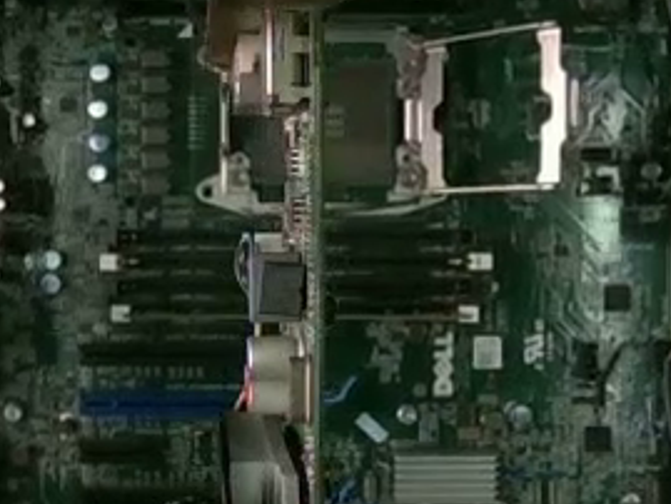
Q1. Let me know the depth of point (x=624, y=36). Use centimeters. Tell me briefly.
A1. Point (x=624, y=36) sits 41.8 centimeters from the camera.

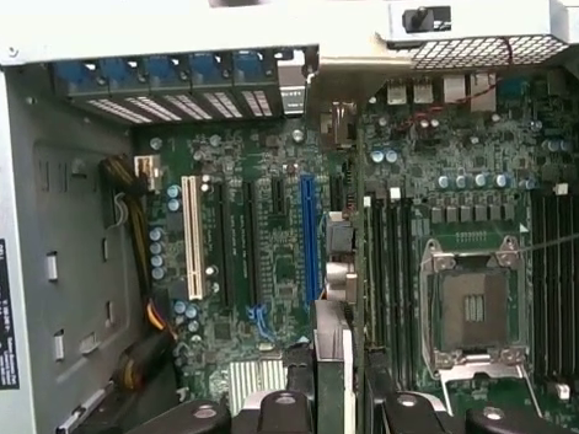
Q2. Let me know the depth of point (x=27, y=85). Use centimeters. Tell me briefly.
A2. Point (x=27, y=85) sits 22.0 centimeters from the camera.

